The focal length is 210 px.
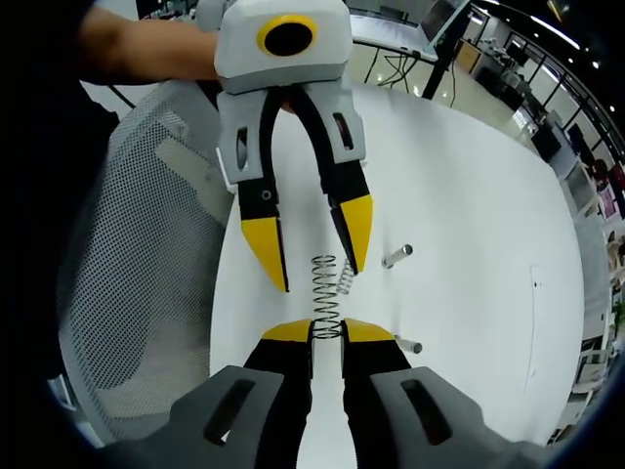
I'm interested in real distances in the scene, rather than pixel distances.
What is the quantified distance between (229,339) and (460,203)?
0.394 m

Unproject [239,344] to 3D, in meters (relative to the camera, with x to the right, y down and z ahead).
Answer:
(-0.090, 0.126, 0.196)

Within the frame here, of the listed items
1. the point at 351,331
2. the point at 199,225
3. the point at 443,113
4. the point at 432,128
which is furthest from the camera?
the point at 443,113

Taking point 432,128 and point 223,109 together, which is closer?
point 223,109

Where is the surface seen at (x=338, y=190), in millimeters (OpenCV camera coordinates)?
(10, -24, 116)

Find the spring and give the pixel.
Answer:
(326, 288)

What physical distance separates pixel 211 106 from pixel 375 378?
0.320 m

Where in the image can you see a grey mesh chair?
(147,255)

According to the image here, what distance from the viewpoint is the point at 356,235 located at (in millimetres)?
120

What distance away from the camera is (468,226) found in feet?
0.910

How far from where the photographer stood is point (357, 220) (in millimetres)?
119

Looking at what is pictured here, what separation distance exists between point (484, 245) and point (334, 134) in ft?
1.045

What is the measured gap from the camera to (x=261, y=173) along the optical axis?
0.110 metres

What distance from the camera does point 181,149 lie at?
0.673 feet

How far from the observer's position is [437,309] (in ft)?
0.739

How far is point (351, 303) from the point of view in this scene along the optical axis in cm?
22.4

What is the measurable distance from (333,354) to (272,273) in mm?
145

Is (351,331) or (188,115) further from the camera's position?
(188,115)

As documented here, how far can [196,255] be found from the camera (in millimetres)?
246
